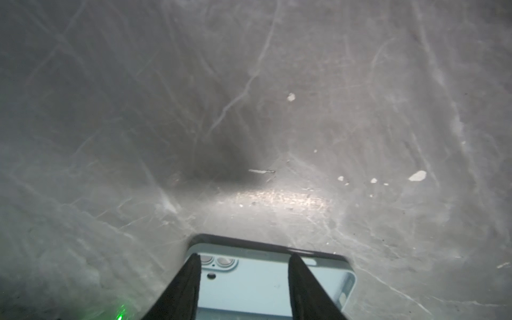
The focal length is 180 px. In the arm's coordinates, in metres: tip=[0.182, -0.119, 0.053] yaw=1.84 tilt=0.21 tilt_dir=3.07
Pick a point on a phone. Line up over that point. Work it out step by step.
Phone: at (244, 276)
Going straight down, the gripper lands at: (239, 213)
Offset right in the image ≈ 0.004 m
Offset up in the image ≈ -0.058 m
Image right, in the arm's axes = (cos(yaw), sin(yaw)) = (cos(1.84), sin(1.84)) = (-0.266, 0.964)
Image up, in the arm's axes = (-sin(yaw), cos(yaw)) = (-0.964, -0.266)
Move = offset right * image right + offset up * image up = 0.004 * (-0.266, 0.964) + (-0.058) * (-0.964, -0.266) = (0.055, 0.019) m
Goal = tip + move = (0.182, -0.119) + (0.055, 0.019) = (0.237, -0.100) m
Distance to move = sqrt(0.055^2 + 0.019^2) = 0.058 m
Lined up already (within 0.02 m)? 0.058 >= 0.02, so no
